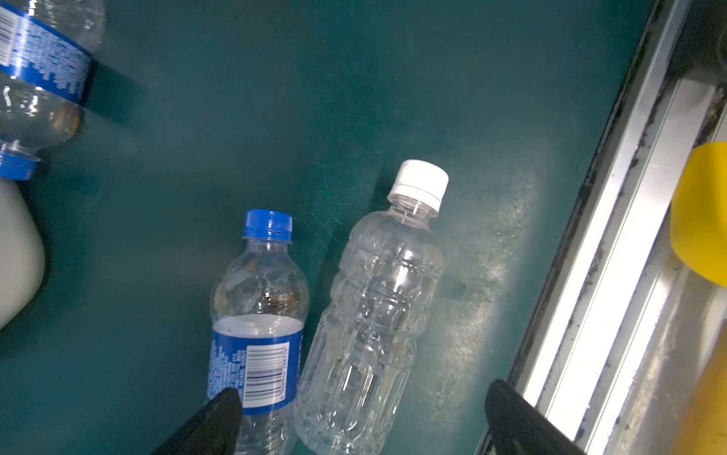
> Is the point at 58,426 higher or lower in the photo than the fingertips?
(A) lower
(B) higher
(A) lower
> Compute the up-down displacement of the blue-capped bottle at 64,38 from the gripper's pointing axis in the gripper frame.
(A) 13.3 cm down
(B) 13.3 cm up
(B) 13.3 cm up
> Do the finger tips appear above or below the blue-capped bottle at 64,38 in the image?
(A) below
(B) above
(A) below
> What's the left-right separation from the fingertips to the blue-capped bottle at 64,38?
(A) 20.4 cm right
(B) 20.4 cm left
(B) 20.4 cm left
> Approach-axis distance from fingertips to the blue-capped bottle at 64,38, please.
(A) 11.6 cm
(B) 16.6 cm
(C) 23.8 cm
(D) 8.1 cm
(B) 16.6 cm
